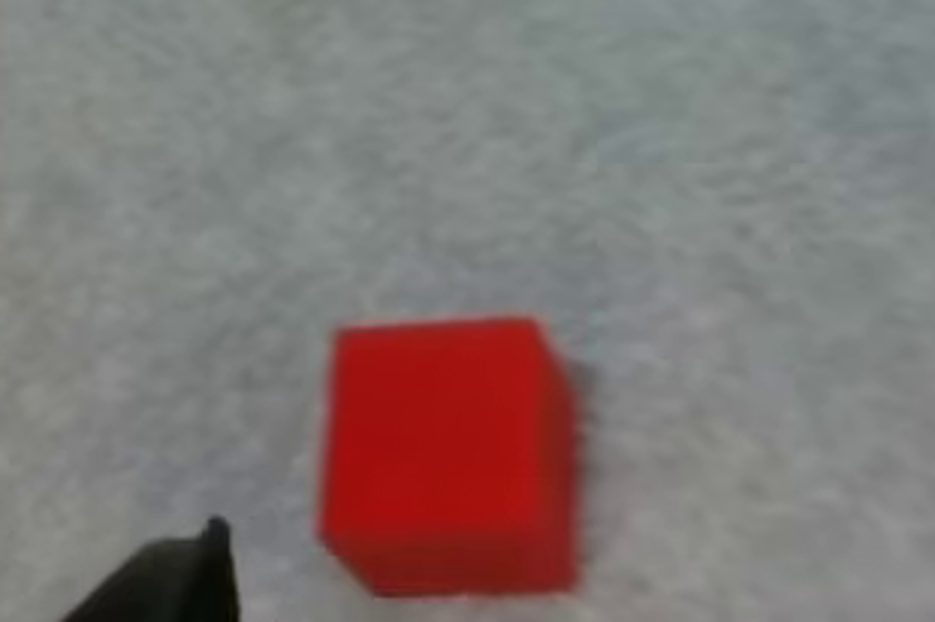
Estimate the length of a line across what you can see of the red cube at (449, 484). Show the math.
Real size ≈ 5.1 cm
Edges: (449, 321), (449, 593)
Apparent size = 593 − 321 = 272 px
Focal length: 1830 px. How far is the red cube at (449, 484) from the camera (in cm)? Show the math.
Depth = focal length × real size / apparent size = 1830 × 5.1 / 272 = 34.3 cm
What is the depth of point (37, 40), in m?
0.43
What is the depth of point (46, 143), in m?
0.42
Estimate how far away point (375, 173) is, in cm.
40.0
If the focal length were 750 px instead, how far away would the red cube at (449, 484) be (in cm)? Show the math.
Depth = focal length × real size / apparent size = 750 × 5.1 / 272 = 14.1 cm
